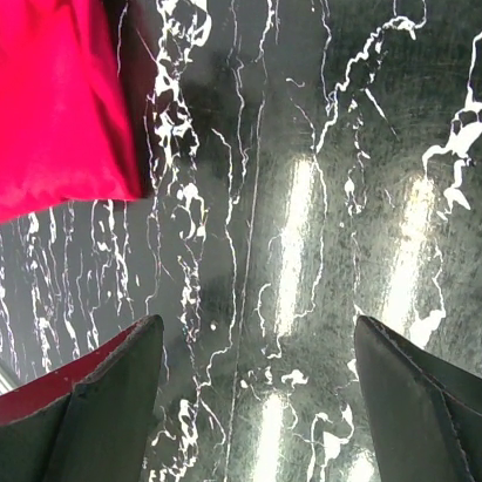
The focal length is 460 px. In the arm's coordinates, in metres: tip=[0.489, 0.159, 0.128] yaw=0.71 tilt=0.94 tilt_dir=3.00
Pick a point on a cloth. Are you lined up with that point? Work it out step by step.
Cloth: at (12, 72)
Spot straight below the gripper: (411, 266)
Error right in the image ≈ -0.310 m
Error up in the image ≈ 0.125 m
Image right, in the arm's axes = (cos(yaw), sin(yaw)) = (cos(0.71), sin(0.71)) = (0.758, 0.652)
Image up, in the arm's axes = (-sin(yaw), cos(yaw)) = (-0.652, 0.758)
Move = error right × image right + error up × image up = -0.310 × (0.758, 0.652) + 0.125 × (-0.652, 0.758) = (-0.316, -0.107) m
Target = tip + move = (0.489, 0.159) + (-0.316, -0.107) = (0.173, 0.052) m
Distance to move = √((-0.316)² + (-0.107)²) = 0.334 m
Lined up (within 0.02 m)? 0.334 ≥ 0.02, so no
